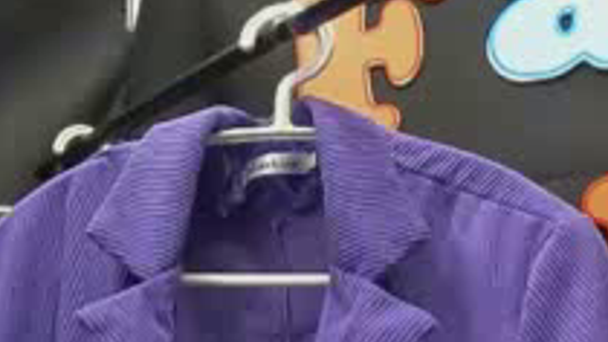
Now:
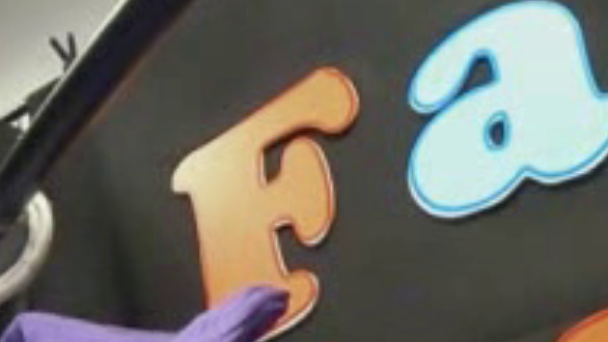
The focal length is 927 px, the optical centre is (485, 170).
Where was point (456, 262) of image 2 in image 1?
[516, 115]
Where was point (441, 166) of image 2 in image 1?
[515, 40]
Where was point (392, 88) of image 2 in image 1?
out of view
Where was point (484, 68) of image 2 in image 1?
out of view
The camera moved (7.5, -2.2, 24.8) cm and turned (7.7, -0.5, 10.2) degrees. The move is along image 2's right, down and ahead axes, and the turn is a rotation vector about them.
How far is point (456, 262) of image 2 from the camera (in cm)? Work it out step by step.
Match in image 1: (516, 115)
Lens distortion: too large to triangulate
Depth by eye ≈ 89.8 cm
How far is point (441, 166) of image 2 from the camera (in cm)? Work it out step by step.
Match in image 1: (515, 40)
Lens distortion: too large to triangulate
Depth by eye ≈ 95.5 cm
